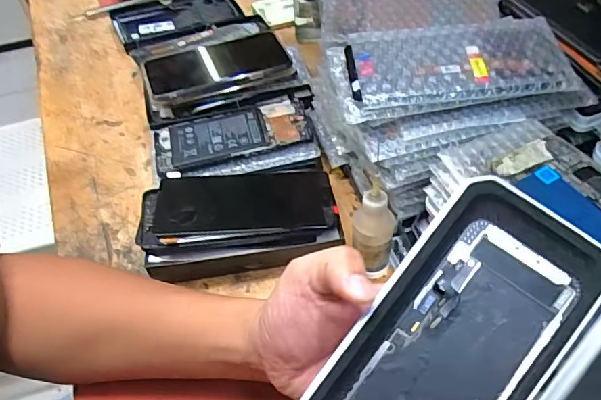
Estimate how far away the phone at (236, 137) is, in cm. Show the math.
Opposite edges: (155, 162), (311, 124)
Actual size across the view ~ 17.1 cm
Size in pixels = sqrt((311 - 155)**2 + (162 - 124)**2) = 161 px
Focal length ~ 480 px
Depth = focal length * actual size / size in pixels = 480 * 17.1 / 161 = 51.0 cm
